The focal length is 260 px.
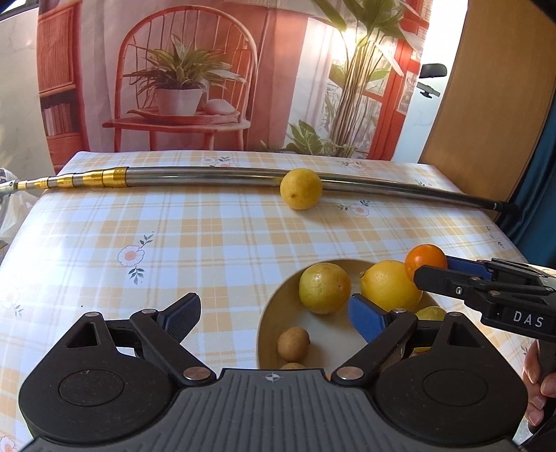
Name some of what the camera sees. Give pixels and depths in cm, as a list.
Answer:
- cream bowl (265, 330): 19.1 cm
- long metal telescopic pole (209, 173): 35.3 cm

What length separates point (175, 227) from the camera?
0.30 metres

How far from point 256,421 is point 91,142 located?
90.7 cm

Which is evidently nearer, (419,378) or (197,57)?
(419,378)

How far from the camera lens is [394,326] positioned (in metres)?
0.09

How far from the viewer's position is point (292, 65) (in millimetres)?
609

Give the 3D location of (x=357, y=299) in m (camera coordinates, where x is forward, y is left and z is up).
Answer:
(0.127, -0.043, -0.034)

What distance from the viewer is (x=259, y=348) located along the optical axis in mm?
175

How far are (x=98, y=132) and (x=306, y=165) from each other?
66.7cm

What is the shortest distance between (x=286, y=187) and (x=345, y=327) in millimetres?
188

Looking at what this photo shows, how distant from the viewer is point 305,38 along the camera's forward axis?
553 mm

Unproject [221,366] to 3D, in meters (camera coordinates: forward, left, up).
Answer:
(0.186, 0.041, -0.105)

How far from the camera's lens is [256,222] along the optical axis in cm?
32.5

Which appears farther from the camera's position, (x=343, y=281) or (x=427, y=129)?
(x=427, y=129)

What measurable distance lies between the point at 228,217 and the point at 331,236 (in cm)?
13.2

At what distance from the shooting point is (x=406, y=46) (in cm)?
55.6

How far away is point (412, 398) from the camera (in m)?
0.05

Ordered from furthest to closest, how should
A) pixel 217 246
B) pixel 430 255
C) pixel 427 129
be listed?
pixel 427 129
pixel 217 246
pixel 430 255
